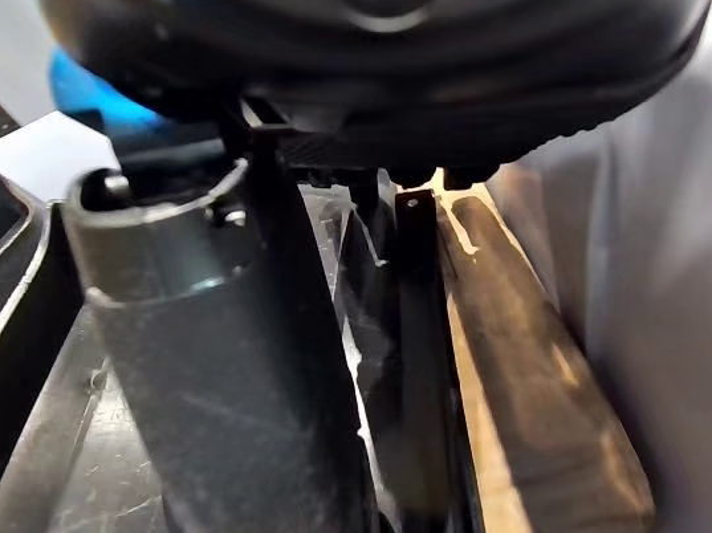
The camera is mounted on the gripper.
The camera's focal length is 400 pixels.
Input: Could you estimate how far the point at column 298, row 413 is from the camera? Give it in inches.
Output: 2.7 in.
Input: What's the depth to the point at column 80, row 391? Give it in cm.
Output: 15.3 cm.
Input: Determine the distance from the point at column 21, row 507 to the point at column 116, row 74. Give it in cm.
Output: 14.5 cm.
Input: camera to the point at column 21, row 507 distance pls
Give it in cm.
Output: 13.1 cm.
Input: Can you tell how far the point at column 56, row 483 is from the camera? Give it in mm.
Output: 140 mm.
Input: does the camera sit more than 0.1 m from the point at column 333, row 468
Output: No.
